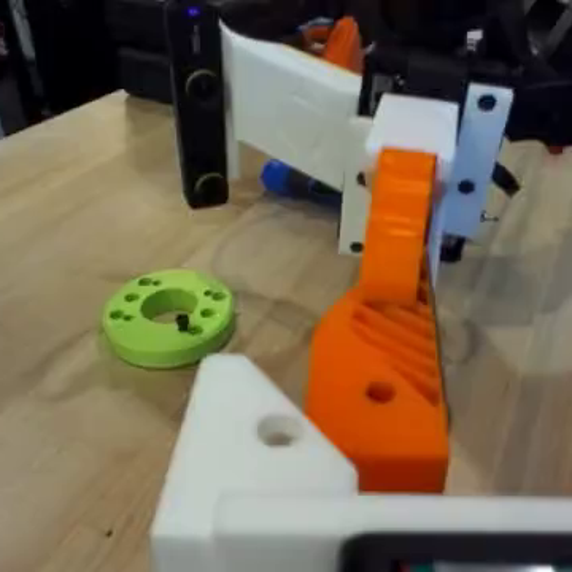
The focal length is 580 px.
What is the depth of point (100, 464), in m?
0.323
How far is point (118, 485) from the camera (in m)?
0.314
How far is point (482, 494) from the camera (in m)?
0.331
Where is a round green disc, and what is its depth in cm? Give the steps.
Pixel: (153, 339)
Opposite edges: (102, 319), (234, 319)
Apparent size = 234 − 102 = 132 px
Actual size ≈ 8.7 cm
Depth = focal length × actual size ÷ apparent size = 580 × 8.7 ÷ 132 = 38.2 cm
